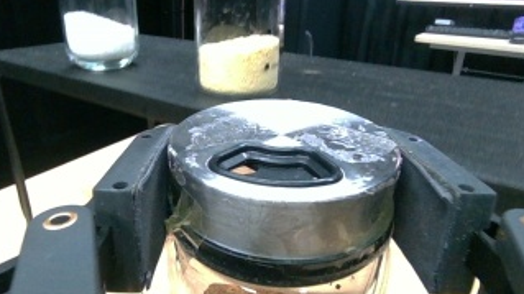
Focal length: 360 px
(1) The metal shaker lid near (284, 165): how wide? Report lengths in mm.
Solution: 46 mm
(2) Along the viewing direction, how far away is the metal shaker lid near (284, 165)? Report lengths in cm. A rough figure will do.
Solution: 8 cm
